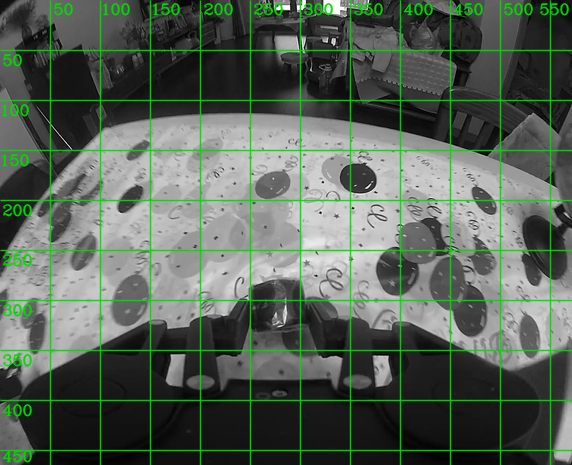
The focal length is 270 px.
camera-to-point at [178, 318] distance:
0.21 metres.
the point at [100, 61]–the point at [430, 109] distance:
2.68 metres.
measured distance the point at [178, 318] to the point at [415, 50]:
1.86 metres.
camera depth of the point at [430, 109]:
1.45 metres.
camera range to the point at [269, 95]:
1.96 metres.
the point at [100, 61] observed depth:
1.49 metres.
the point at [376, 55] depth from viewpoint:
1.24 metres.
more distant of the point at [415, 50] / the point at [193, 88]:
The point at [193, 88].
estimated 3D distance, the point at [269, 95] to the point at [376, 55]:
0.99 metres.
